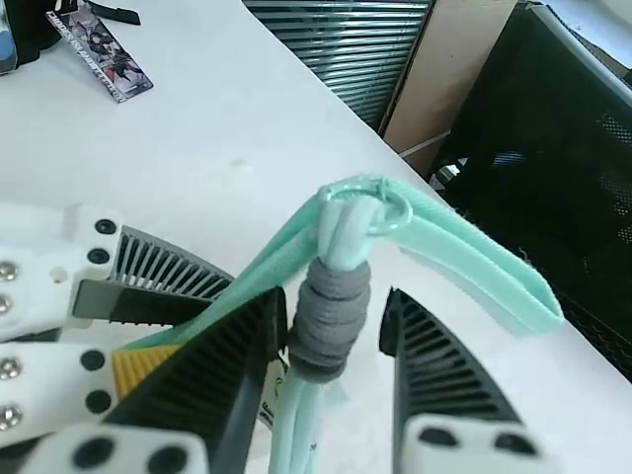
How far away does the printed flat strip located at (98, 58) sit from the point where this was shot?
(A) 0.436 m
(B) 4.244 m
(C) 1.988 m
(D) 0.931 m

(A) 0.436 m

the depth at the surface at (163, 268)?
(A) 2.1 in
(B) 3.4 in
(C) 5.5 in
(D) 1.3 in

(C) 5.5 in

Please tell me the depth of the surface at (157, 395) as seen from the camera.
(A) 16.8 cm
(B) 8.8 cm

(B) 8.8 cm

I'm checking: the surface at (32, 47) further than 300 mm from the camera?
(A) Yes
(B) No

(A) Yes

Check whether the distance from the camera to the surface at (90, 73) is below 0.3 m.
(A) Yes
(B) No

(B) No

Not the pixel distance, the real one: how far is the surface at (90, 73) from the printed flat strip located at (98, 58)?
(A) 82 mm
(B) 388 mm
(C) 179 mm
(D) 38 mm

(D) 38 mm

